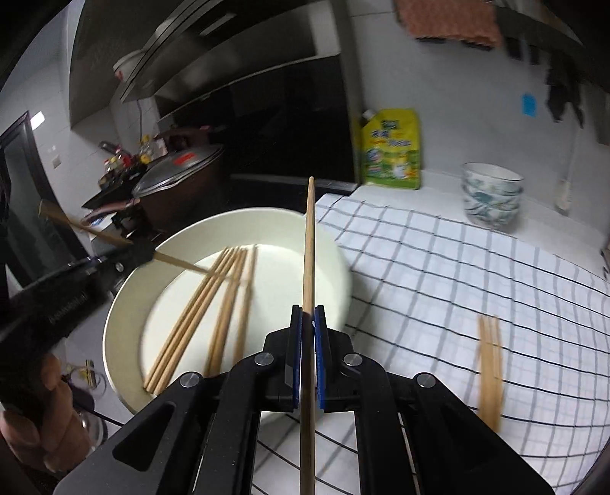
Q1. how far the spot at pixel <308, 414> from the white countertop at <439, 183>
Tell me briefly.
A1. Straight line: 502 millimetres.

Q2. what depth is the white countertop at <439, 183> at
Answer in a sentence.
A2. Its depth is about 428 millimetres.

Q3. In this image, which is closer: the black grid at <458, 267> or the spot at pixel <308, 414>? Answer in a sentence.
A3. The spot at pixel <308, 414> sits closer.

